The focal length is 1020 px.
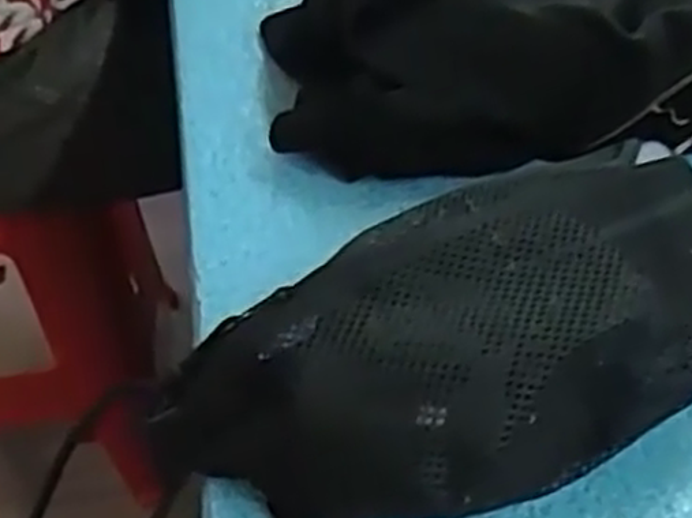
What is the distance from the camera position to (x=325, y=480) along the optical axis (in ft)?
1.241

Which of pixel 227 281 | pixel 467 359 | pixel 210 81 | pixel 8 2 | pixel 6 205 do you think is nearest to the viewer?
pixel 467 359

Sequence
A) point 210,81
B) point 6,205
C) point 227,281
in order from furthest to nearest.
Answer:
point 6,205, point 210,81, point 227,281

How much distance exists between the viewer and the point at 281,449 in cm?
38.7

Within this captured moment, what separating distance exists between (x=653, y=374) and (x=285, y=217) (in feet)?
0.757

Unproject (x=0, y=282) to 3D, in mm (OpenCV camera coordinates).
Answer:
(-473, 33, 1450)

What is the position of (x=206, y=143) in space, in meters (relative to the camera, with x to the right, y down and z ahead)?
(-0.077, -0.065, 0.578)

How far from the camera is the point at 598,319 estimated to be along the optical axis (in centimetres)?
37.6

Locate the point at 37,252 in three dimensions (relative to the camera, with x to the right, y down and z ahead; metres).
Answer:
(-0.277, -0.006, 0.948)

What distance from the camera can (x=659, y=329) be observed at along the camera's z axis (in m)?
0.377

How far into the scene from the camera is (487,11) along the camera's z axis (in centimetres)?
54.9

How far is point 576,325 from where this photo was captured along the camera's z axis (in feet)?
1.231

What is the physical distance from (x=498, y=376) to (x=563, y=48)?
0.237 m

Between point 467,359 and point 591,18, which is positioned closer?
point 467,359

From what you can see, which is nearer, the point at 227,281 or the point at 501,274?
the point at 501,274

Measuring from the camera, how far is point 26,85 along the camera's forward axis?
0.776 metres

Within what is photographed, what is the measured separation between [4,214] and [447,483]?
655mm

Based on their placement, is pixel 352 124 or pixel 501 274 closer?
pixel 501 274

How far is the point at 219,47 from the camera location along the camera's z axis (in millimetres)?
647

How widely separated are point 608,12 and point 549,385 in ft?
0.814

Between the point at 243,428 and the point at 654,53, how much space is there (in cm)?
29.8

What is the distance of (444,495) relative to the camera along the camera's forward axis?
36.4cm

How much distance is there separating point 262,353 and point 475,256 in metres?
0.091
